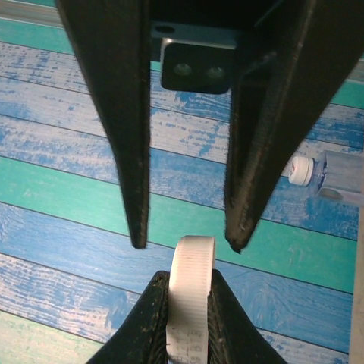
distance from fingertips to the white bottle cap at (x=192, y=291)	2 centimetres
